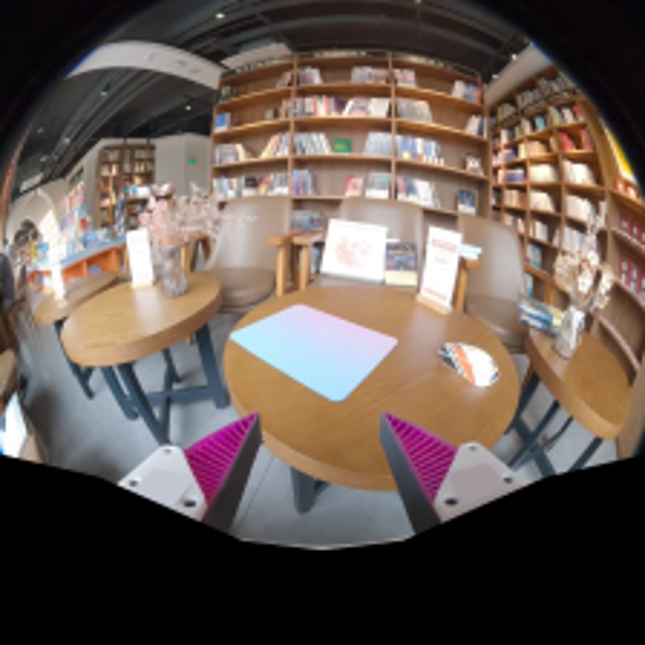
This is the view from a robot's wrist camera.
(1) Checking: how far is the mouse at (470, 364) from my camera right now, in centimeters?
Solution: 37.1 centimeters
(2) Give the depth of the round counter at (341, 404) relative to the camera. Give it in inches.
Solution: 13.1 inches
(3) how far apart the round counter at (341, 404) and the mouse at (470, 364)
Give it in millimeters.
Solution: 232 millimeters
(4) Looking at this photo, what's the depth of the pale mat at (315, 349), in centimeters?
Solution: 44.7 centimeters
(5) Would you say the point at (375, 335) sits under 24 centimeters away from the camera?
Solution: No
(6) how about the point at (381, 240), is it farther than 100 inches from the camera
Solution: No
